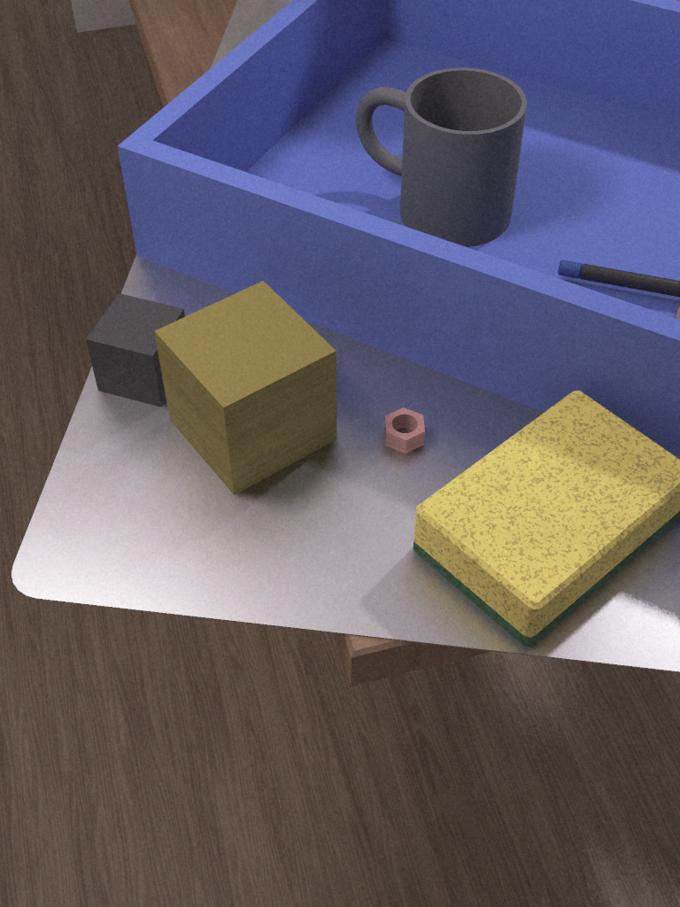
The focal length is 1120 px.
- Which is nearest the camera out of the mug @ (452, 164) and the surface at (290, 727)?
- The mug @ (452, 164)
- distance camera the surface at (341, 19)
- Roughly 745 mm
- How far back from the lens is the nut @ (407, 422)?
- Roughly 565 mm
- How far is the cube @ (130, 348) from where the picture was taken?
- Roughly 554 mm
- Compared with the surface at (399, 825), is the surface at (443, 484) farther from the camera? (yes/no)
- No
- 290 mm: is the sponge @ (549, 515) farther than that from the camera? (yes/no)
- Yes
